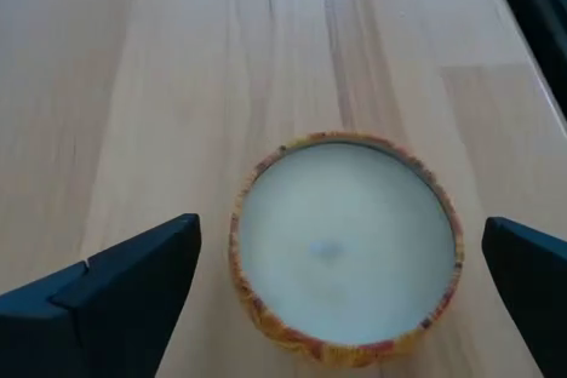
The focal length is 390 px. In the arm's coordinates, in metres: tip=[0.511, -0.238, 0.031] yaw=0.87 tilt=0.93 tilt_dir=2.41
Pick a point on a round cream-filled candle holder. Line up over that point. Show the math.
Round cream-filled candle holder: at (344, 291)
Spot straight below the gripper: (340, 232)
Gap right in the picture: about -0.001 m
Gap up in the picture: about -0.018 m
Picture right, in the arm's axes = (cos(yaw), sin(yaw)) = (cos(0.87), sin(0.87)) = (0.645, 0.764)
Picture up, in the arm's axes = (-sin(yaw), cos(yaw)) = (-0.764, 0.645)
Move = gap right * picture right + gap up * picture up = -0.001 * (0.645, 0.764) + (-0.018) * (-0.764, 0.645) = (0.013, -0.012) m
Goal = tip + move = (0.511, -0.238) + (0.013, -0.012) = (0.524, -0.250) m
Distance to move = sqrt(0.013^2 + (-0.012)^2) = 0.018 m
Lined up to begin with (within 0.02 m)? 0.018 < 0.02, so yes
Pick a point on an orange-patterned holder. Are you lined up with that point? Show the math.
Orange-patterned holder: at (333, 354)
Spot straight below the gripper: (340, 232)
Gap right in the picture: about -0.003 m
Gap up in the picture: about -0.032 m
Picture right, in the arm's axes = (cos(yaw), sin(yaw)) = (cos(0.87), sin(0.87)) = (0.645, 0.764)
Picture up, in the arm's axes = (-sin(yaw), cos(yaw)) = (-0.764, 0.645)
Move = gap right * picture right + gap up * picture up = -0.003 * (0.645, 0.764) + (-0.032) * (-0.764, 0.645) = (0.023, -0.023) m
Goal = tip + move = (0.511, -0.238) + (0.023, -0.023) = (0.534, -0.261) m
Distance to move = sqrt(0.023^2 + (-0.023)^2) = 0.033 m
Lined up (within 0.02 m)? 0.033 >= 0.02, so no
